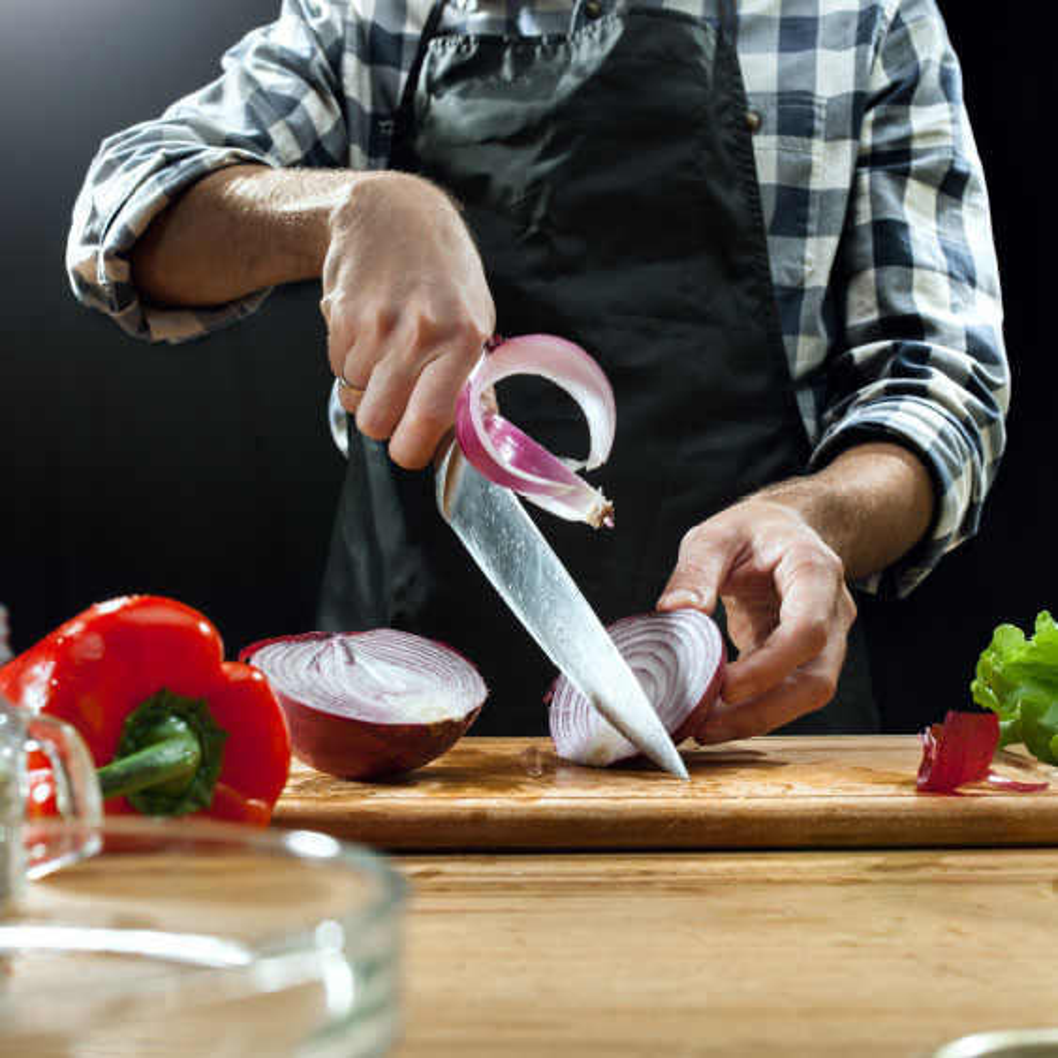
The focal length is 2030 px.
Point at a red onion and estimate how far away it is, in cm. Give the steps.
Location: (369, 698)
Edge pixels: (239, 658), (478, 713)
Size in pixels = sqrt((478 - 239)^2 + (713 - 658)^2) = 245 px
Actual size: about 8.7 cm
Depth = focal length * actual size / size in pixels = 2030 * 8.7 / 245 = 72.1 cm
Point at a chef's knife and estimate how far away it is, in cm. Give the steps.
Location: (547, 600)
Edge pixels: (438, 450), (679, 777)
Size in pixels = sqrt((679 - 438)^2 + (777 - 450)^2) = 406 px
Actual size: about 15.1 cm
Depth = focal length * actual size / size in pixels = 2030 * 15.1 / 406 = 75.5 cm
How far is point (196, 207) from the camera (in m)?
0.88
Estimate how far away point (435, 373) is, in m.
0.73
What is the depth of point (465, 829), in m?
0.66
